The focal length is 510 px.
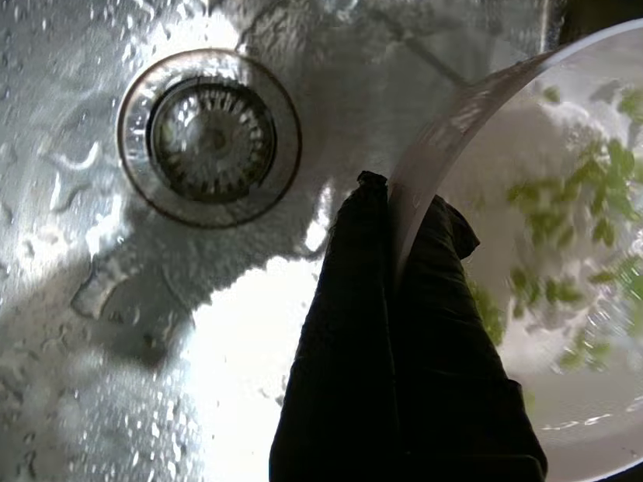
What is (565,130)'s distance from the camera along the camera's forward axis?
0.522 ft

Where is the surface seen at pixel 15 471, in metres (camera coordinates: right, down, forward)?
(-0.218, 0.164, 0.365)

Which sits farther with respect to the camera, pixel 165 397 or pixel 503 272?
pixel 165 397

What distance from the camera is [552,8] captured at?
0.324 m

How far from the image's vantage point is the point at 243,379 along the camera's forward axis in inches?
14.64

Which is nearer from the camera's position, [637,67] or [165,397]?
[637,67]

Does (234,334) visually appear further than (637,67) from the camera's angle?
Yes

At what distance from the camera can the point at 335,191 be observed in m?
0.349

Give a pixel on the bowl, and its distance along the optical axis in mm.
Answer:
(596, 233), 166 mm

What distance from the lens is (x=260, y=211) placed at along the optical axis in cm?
34.6

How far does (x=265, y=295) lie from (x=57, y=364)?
0.490 ft

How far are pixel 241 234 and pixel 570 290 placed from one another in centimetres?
22.8

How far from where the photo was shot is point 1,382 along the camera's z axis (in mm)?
349

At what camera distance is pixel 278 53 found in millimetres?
322

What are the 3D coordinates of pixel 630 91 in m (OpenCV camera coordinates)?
(0.092, -0.044, 0.147)

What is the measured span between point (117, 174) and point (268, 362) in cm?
16.6

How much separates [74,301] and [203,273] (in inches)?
3.38

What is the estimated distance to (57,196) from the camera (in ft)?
1.068
